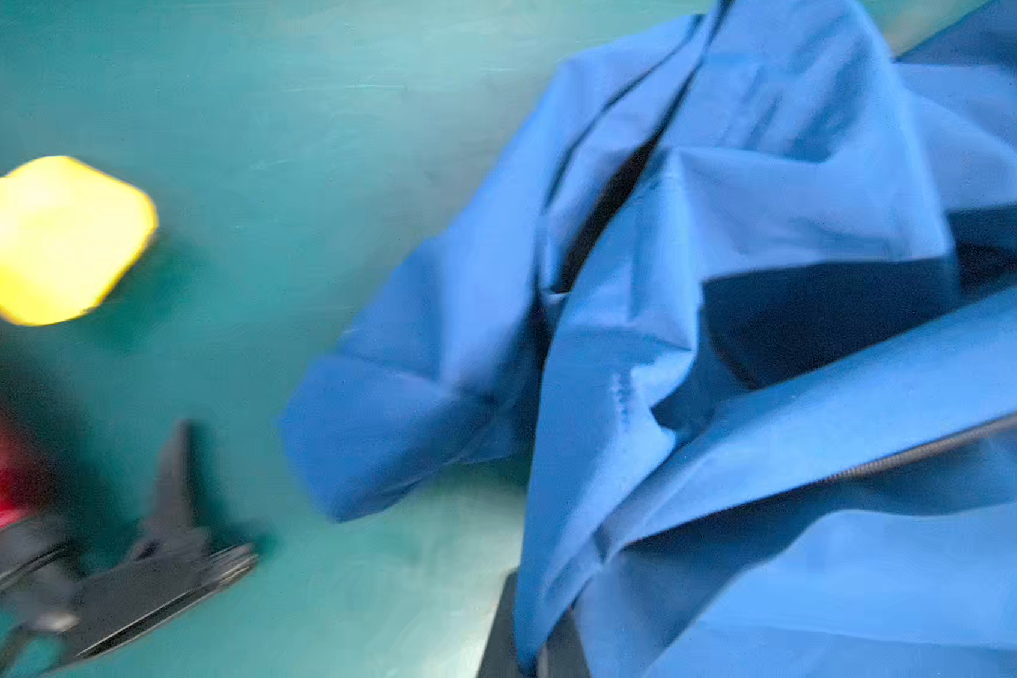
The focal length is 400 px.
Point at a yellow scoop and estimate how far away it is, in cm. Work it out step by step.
Pixel: (58, 226)
Endpoints: (58, 156), (58, 321)
Size in pixels = 321 - 156 = 165 px
True size ~ 7.8 cm
Distance = focal length * true size / size in pixels = 400 * 7.8 / 165 = 18.9 cm
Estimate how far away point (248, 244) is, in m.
0.218
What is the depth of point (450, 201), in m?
0.243
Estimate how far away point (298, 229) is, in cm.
22.4
